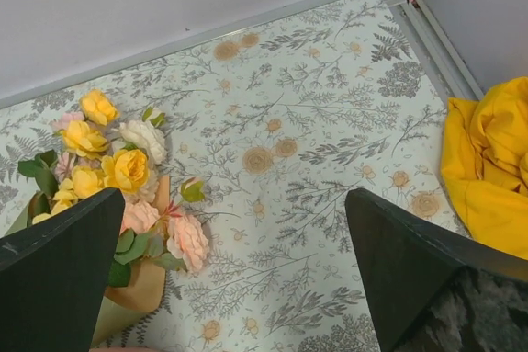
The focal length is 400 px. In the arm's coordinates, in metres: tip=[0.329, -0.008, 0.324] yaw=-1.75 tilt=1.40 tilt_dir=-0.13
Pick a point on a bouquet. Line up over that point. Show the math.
Bouquet: at (155, 241)
Where the gripper would land: (310, 310)
Gap right in the image ≈ -0.158 m
Gap up in the image ≈ 0.070 m
Image right, in the arm's axes = (cos(yaw), sin(yaw)) = (cos(-1.75), sin(-1.75)) = (-0.178, -0.984)
Image up, in the arm's axes = (-sin(yaw), cos(yaw)) = (0.984, -0.178)
Move = gap right × image right + gap up × image up = -0.158 × (-0.178, -0.984) + 0.070 × (0.984, -0.178) = (0.097, 0.143) m
New position = tip + move = (0.329, -0.008) + (0.097, 0.143) = (0.426, 0.135) m
Length of the move = √(0.097² + 0.143²) = 0.173 m
Already lined up (within 0.02 m)? 0.173 ≥ 0.02, so no
